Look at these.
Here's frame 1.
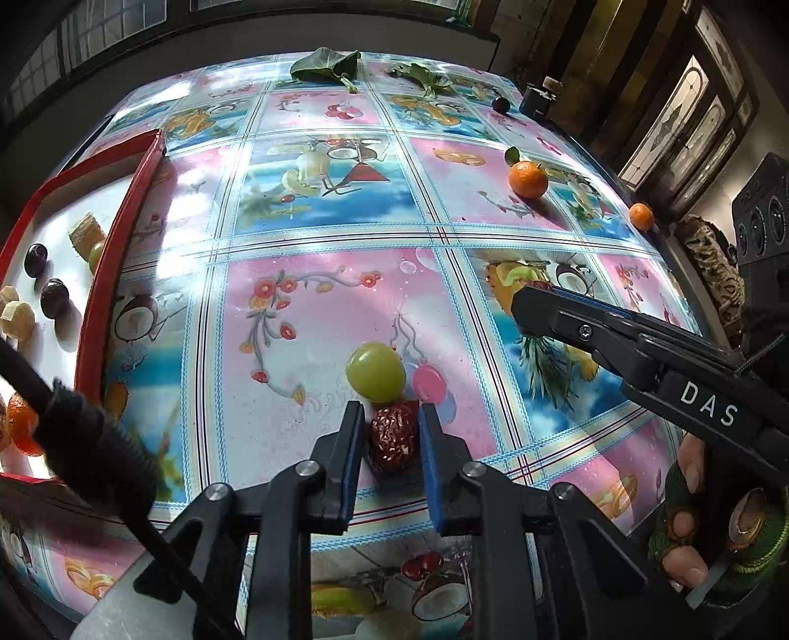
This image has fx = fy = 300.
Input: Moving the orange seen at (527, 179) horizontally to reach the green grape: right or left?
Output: Left.
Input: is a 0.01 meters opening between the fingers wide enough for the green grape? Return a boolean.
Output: False
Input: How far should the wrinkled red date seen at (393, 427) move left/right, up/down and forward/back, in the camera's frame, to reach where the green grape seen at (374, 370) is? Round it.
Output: Left: 0.01 meters, then up: 0.02 meters, then forward: 0.00 meters.
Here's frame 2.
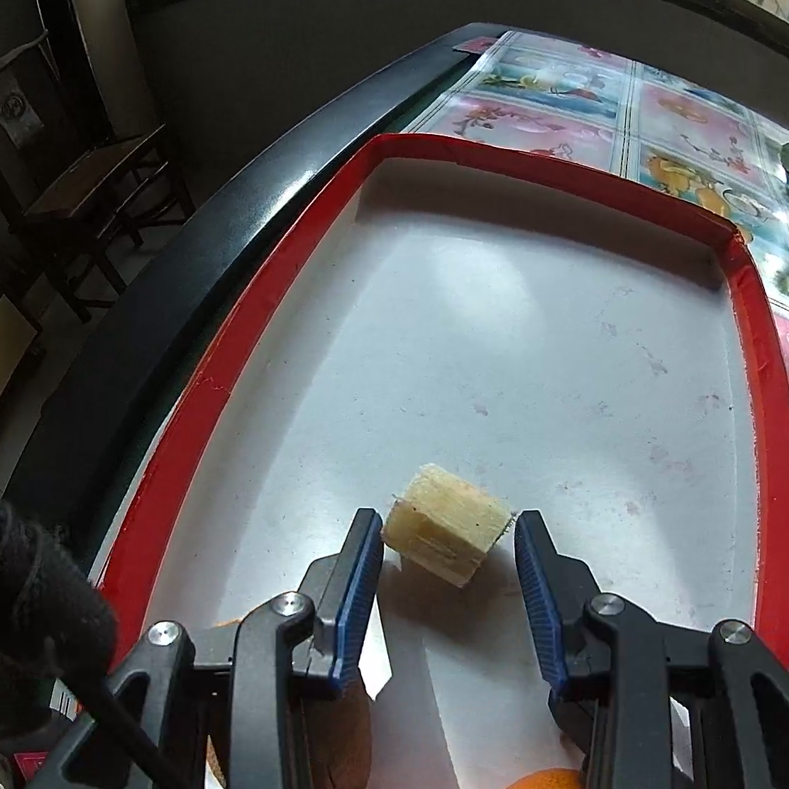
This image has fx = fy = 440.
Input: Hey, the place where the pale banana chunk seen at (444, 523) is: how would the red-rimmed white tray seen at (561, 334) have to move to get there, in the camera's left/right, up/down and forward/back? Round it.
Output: Left: 0.05 meters, then down: 0.06 meters, then back: 0.07 meters.
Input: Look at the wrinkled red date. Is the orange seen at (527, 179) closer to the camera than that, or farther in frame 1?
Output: Farther.
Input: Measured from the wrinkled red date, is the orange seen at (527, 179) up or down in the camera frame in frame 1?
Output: Up.
